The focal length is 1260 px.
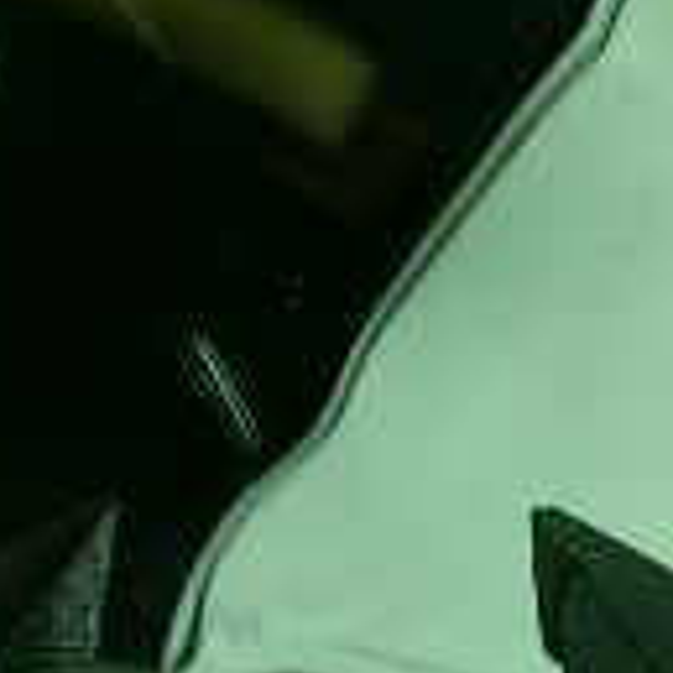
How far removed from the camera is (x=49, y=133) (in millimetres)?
229

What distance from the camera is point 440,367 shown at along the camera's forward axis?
0.975 feet

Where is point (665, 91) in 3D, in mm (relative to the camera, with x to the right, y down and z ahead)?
(73, -54, 279)

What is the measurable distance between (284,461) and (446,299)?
0.053 metres

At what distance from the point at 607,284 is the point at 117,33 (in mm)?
137

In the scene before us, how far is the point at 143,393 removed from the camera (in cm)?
26.8

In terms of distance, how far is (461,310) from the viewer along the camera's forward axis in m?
0.290

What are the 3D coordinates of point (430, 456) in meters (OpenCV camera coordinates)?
(0.023, 0.030, 0.312)

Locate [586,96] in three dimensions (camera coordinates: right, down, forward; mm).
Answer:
(54, -52, 272)

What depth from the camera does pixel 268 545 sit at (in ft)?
1.007

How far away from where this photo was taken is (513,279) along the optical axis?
291 millimetres

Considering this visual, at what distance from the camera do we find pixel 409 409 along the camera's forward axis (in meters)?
0.300

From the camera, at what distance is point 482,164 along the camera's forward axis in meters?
0.271

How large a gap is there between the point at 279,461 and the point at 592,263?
8.7cm

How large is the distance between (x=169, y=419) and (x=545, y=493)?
0.113 meters

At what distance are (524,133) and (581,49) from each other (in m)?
0.021

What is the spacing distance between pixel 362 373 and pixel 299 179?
5.4 centimetres

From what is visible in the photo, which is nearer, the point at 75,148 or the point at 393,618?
the point at 75,148

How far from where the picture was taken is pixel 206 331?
26.6cm
